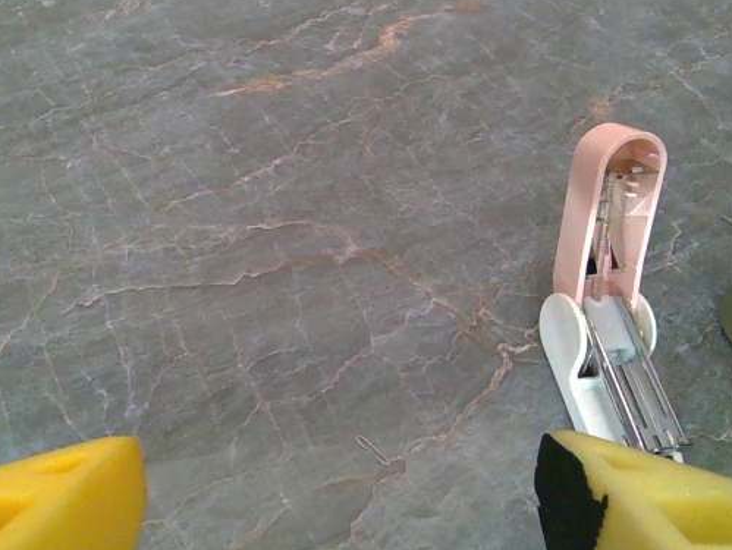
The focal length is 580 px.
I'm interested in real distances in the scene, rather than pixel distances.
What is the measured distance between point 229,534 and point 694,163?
0.838 feet

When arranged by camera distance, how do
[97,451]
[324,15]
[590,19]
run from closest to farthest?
1. [97,451]
2. [324,15]
3. [590,19]

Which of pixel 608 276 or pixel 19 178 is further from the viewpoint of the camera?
pixel 19 178

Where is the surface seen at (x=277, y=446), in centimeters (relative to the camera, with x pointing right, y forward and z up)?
(-2.7, 17.5, -5.2)

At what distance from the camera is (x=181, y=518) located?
160mm

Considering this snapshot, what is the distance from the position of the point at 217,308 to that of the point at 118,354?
3.5 cm

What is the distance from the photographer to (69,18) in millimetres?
274

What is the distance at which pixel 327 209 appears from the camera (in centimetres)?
22.9

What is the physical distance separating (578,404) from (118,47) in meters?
0.252

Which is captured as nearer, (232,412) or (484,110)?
(232,412)

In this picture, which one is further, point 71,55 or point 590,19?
point 590,19

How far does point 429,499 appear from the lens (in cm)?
17.3

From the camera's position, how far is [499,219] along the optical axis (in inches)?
9.39

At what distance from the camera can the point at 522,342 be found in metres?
0.208

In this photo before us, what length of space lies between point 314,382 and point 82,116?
155mm

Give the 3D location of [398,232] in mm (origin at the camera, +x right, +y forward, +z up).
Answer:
(12, 227, 17)

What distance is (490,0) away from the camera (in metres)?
0.333

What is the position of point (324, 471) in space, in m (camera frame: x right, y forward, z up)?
(-0.012, 0.173, -0.058)

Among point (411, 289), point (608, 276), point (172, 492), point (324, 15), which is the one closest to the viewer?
point (172, 492)

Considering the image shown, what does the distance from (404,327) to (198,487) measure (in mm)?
84

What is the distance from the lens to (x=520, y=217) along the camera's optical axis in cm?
24.1

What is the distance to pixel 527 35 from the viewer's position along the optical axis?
0.317m

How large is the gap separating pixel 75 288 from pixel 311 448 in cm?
9.8
